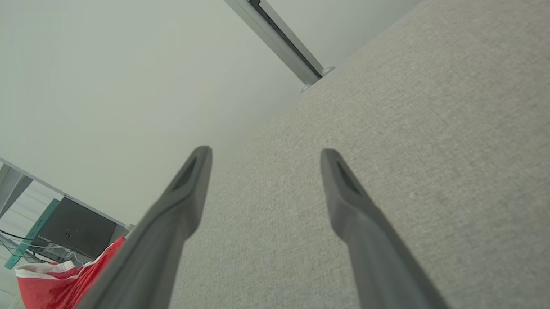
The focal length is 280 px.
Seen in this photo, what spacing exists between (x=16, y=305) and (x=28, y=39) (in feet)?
9.28

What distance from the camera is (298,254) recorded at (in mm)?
222

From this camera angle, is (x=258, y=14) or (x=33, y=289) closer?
(x=33, y=289)

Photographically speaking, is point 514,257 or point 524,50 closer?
point 514,257

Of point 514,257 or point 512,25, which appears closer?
point 514,257

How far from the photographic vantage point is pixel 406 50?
28.3cm

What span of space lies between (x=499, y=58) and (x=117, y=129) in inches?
35.43

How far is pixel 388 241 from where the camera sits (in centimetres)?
6.8

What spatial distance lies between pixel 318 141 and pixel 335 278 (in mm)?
141

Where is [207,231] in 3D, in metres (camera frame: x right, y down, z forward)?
(-0.083, 0.095, 0.342)

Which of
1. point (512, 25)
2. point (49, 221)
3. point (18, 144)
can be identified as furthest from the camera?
point (49, 221)

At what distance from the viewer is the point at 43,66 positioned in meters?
0.69

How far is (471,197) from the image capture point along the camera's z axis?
0.16 m

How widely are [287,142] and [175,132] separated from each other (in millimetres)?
580

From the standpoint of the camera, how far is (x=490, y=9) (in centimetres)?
23.1

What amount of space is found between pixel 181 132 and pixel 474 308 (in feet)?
2.63

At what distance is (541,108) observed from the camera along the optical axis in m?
0.16

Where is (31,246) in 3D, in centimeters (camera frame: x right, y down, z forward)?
(-147.1, 55.9, 161.5)

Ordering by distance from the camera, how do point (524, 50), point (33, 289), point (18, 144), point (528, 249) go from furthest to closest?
point (18, 144) > point (33, 289) > point (524, 50) > point (528, 249)

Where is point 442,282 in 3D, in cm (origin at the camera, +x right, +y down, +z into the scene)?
(8.8, 6.7, 14.7)

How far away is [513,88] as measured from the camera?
0.575 ft

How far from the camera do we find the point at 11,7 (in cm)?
59.8

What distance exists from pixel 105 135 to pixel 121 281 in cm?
93.1
